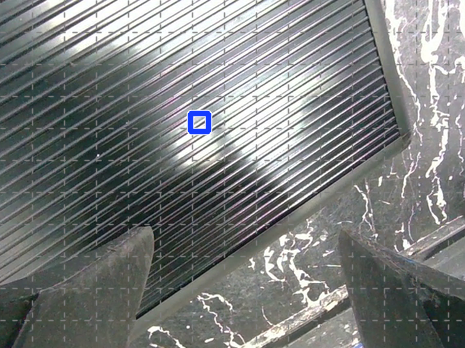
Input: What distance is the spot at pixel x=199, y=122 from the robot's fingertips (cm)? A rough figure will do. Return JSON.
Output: {"answer_cm": 6}
